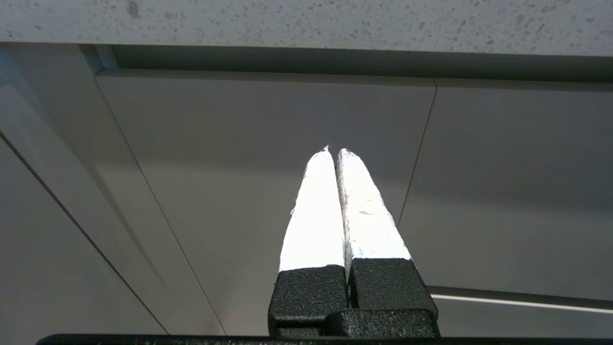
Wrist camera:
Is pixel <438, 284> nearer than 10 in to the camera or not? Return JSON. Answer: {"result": false}
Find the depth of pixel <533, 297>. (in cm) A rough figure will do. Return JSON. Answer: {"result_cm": 51}
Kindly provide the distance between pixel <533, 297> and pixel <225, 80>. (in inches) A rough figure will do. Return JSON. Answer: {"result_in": 23}
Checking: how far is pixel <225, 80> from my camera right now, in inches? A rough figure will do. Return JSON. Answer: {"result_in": 12}
